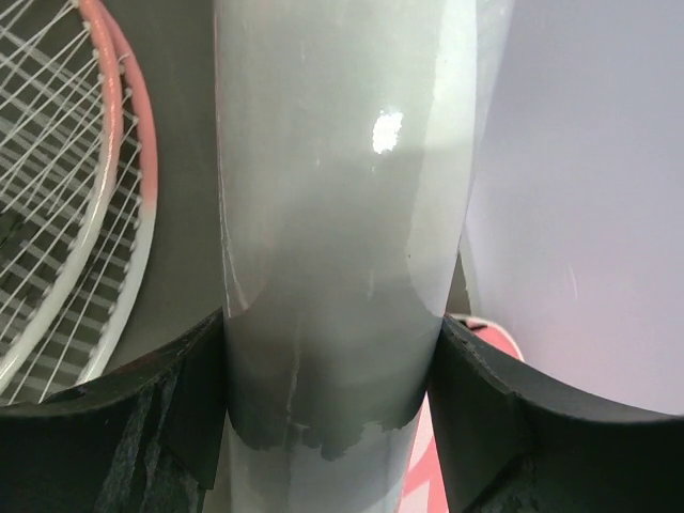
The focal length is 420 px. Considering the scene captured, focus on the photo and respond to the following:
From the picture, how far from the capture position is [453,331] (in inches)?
4.68

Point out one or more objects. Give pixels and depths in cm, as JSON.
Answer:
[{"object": "tube", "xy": [342, 213], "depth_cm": 8.6}]

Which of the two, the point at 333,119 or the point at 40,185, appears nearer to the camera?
the point at 333,119

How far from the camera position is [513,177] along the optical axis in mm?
316

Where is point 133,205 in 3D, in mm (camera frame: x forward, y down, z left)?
(172, -22, 86)

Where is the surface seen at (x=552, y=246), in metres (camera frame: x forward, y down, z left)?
(0.313, -0.010, -0.158)

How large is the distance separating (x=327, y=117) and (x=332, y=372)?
0.191ft

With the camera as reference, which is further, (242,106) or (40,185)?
(40,185)

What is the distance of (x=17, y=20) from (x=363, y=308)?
0.535 feet

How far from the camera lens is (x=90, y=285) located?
16.4 cm

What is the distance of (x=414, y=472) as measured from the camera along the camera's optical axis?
27.3cm

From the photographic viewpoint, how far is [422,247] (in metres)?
0.095

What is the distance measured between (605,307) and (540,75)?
6.67 inches

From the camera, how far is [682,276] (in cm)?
25.7

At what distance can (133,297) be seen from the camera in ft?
0.562

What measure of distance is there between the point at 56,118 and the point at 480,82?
0.503 feet

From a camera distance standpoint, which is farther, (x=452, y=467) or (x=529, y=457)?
(x=452, y=467)

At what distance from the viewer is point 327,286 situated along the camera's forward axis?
0.301 feet
